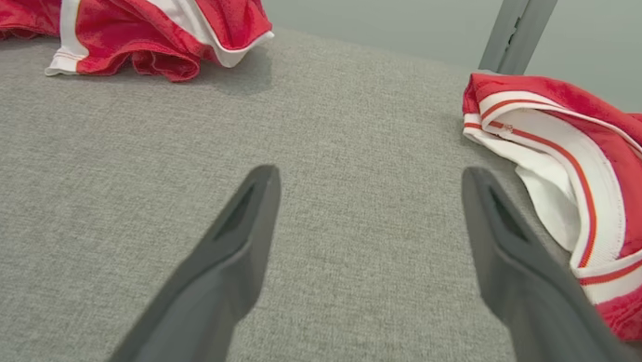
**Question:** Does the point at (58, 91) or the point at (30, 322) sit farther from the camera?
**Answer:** the point at (58, 91)

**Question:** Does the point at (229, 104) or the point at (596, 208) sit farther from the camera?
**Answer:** the point at (229, 104)

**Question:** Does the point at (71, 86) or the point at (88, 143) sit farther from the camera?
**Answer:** the point at (71, 86)

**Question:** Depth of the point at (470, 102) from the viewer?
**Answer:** 11.2 inches

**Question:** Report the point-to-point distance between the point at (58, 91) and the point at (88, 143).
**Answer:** 2.4 inches

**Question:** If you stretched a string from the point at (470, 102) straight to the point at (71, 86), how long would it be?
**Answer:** 9.9 inches

